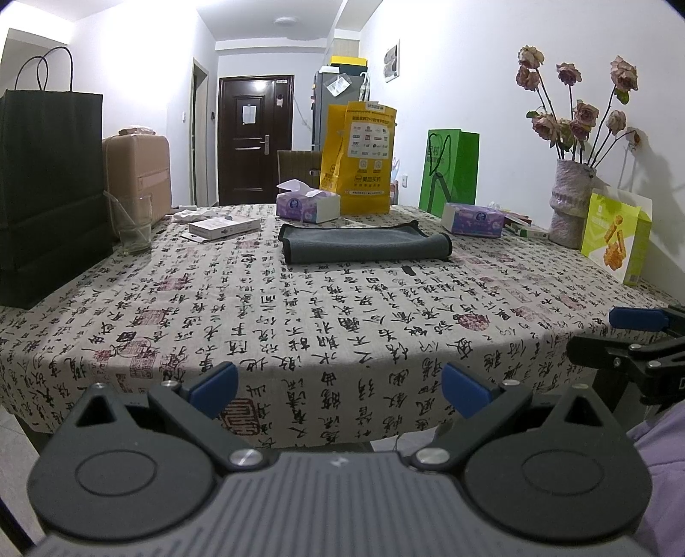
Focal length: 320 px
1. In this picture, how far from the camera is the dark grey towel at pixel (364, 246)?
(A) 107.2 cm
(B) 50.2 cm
(B) 50.2 cm
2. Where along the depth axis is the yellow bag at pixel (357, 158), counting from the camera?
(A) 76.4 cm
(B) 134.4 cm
(A) 76.4 cm
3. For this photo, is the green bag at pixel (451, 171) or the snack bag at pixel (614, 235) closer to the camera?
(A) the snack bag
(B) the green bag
(A) the snack bag
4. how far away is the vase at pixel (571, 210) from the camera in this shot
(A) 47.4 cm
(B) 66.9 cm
(B) 66.9 cm
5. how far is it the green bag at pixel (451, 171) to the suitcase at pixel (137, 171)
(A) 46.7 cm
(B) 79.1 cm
(B) 79.1 cm
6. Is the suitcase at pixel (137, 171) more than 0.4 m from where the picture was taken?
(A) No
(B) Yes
(B) Yes
